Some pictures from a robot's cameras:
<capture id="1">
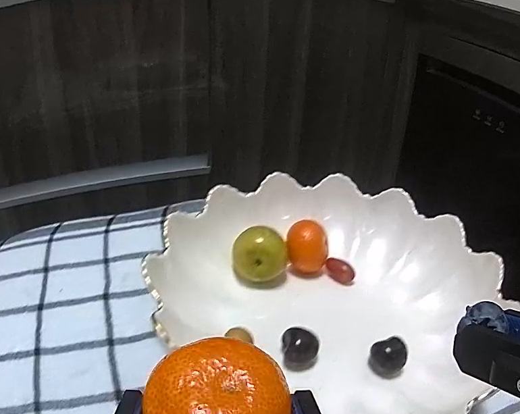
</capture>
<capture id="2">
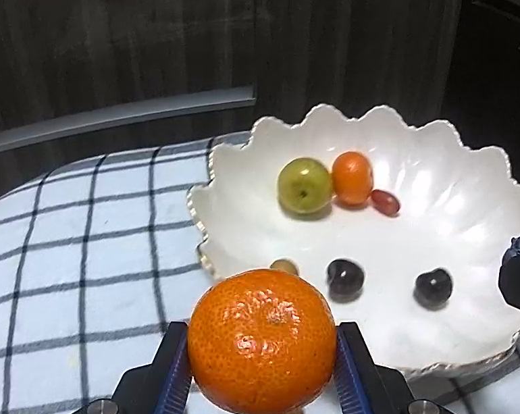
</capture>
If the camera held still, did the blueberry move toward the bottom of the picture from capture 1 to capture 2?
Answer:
no
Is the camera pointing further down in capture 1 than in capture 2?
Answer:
no
